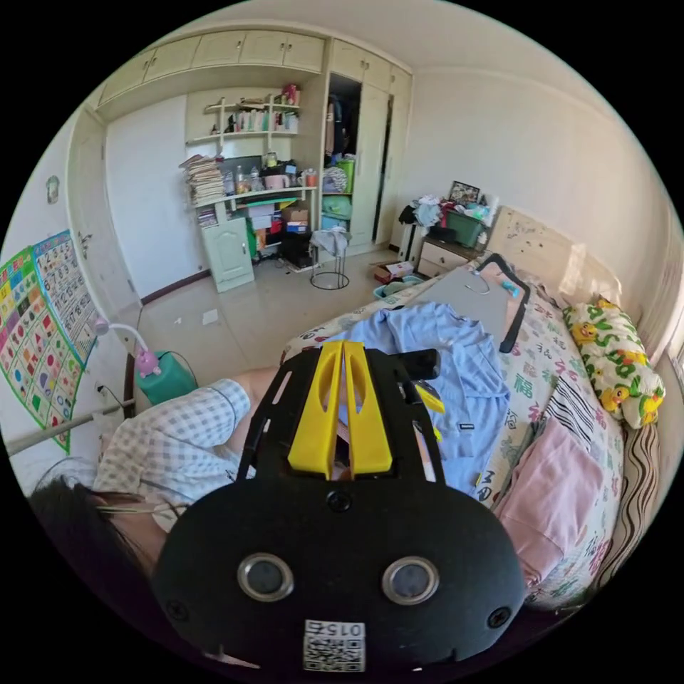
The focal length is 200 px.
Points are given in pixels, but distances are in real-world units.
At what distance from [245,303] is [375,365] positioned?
219.1 cm

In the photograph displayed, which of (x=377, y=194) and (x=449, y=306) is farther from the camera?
(x=377, y=194)

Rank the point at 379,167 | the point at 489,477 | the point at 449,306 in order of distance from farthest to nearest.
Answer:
1. the point at 379,167
2. the point at 449,306
3. the point at 489,477

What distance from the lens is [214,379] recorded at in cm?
127.2

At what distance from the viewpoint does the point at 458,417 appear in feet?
1.77

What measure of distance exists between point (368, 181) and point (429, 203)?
0.99m

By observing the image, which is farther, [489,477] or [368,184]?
[368,184]

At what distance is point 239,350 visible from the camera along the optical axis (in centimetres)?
148.8

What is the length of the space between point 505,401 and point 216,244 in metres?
2.65

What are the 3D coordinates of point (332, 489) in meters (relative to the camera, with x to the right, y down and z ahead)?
(-0.003, 0.039, 0.048)

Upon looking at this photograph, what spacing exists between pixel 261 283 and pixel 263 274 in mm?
246

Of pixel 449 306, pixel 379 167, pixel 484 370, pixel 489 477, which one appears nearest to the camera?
pixel 489 477

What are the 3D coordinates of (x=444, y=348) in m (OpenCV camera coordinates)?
(0.406, 0.001, 0.743)

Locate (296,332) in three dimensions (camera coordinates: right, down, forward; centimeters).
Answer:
(-38.5, -13.1, 166.8)

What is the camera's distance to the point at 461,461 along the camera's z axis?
0.45m

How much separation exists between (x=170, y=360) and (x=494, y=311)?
6.716ft

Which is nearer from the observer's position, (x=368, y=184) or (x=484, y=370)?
(x=484, y=370)

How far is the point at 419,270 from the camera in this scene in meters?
2.44

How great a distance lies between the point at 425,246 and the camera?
2.21m

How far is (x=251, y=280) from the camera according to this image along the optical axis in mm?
2304

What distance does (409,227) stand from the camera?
7.643ft

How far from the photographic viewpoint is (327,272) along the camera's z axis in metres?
2.53

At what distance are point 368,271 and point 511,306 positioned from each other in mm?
1877
